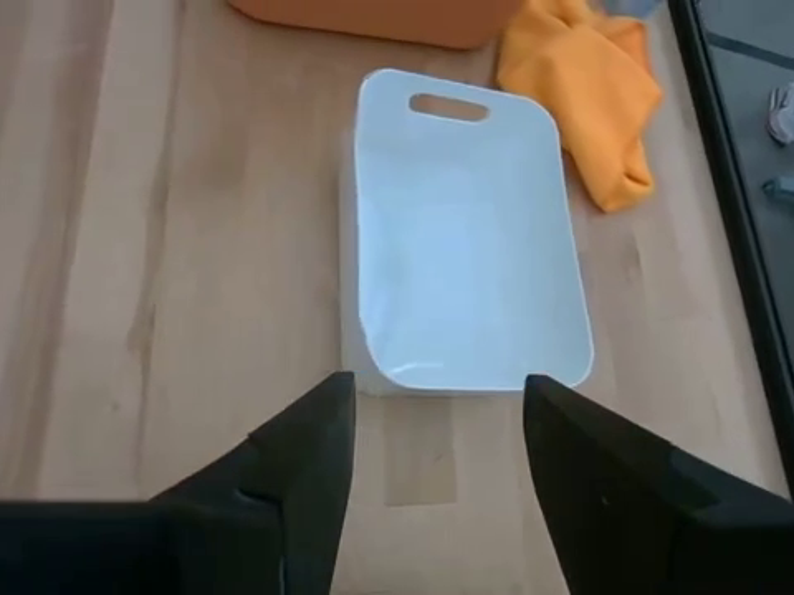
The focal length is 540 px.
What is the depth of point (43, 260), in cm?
30.5
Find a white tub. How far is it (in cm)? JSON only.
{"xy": [465, 248], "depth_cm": 40.0}
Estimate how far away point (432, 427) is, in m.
0.353
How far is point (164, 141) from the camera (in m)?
0.350
